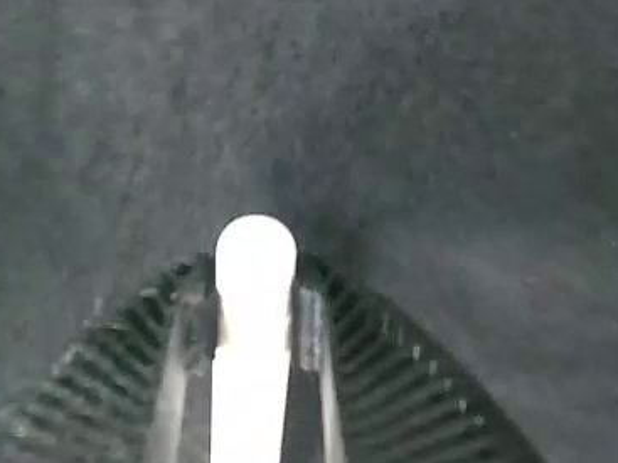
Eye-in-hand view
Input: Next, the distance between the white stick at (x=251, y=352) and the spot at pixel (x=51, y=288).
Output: 4.3 centimetres.
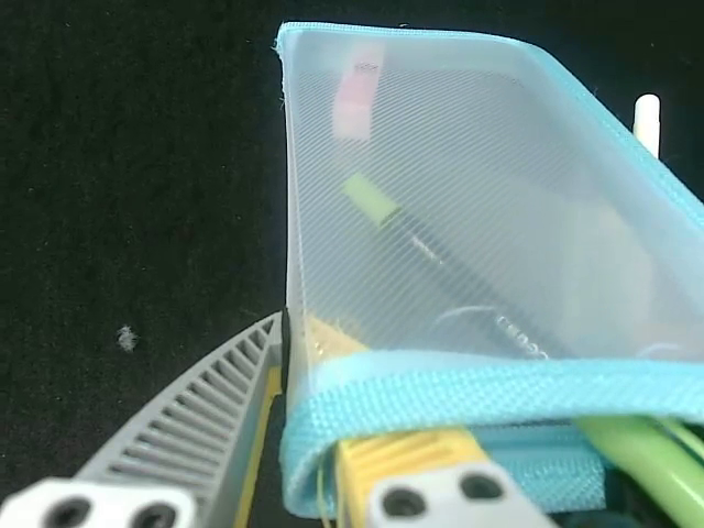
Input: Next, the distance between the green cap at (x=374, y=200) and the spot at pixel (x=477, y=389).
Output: 12.4 centimetres.
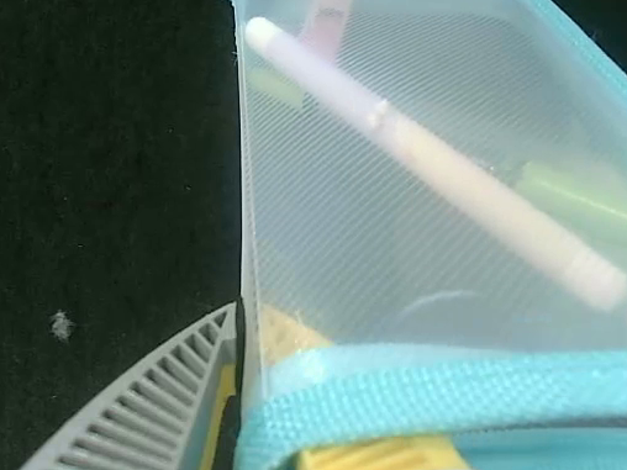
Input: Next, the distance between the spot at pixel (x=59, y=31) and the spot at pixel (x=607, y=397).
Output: 26.1 centimetres.
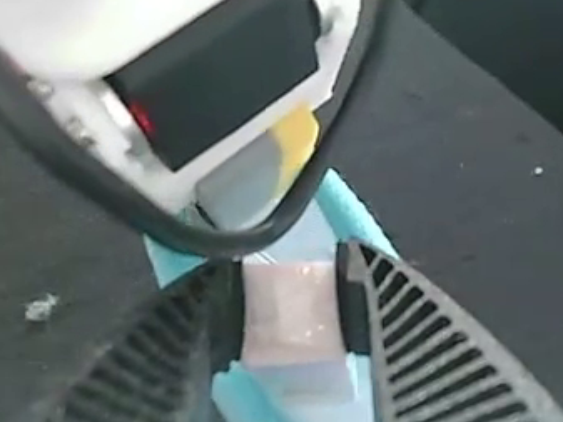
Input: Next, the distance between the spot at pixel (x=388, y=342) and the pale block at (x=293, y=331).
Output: 2.9 centimetres.
